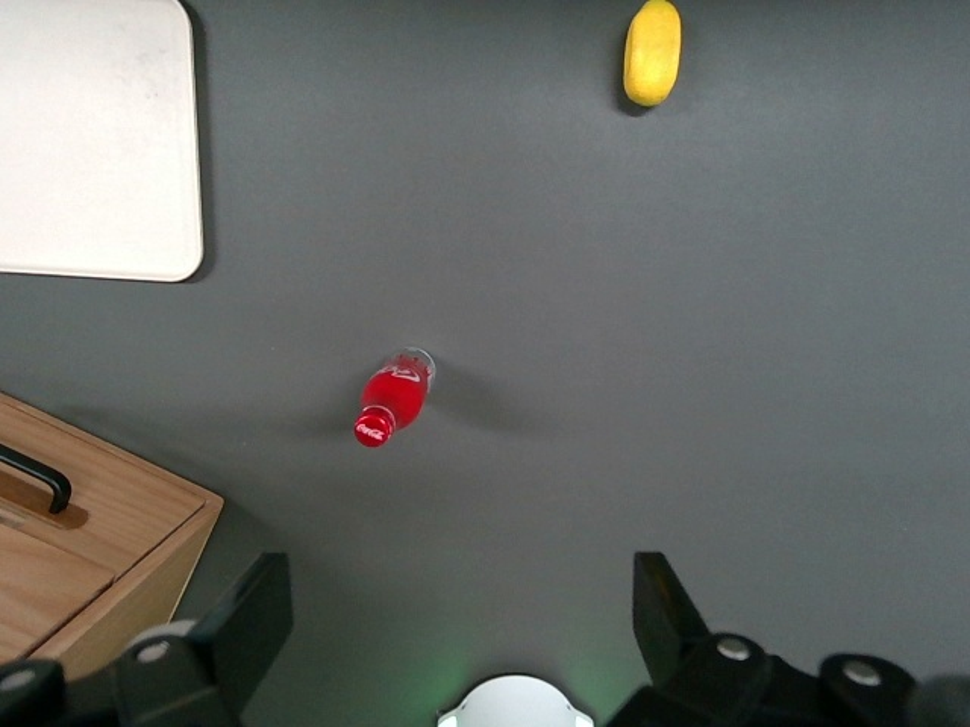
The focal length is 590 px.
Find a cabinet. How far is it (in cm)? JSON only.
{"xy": [108, 530], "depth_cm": 53.0}
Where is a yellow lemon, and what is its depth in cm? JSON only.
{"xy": [655, 50], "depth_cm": 50.8}
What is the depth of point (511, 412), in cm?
63.5
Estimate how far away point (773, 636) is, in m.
0.700
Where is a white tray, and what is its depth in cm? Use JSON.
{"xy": [93, 138], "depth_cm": 56.9}
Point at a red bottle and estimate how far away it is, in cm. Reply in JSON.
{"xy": [393, 397], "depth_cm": 48.7}
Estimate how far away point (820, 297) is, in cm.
60.5
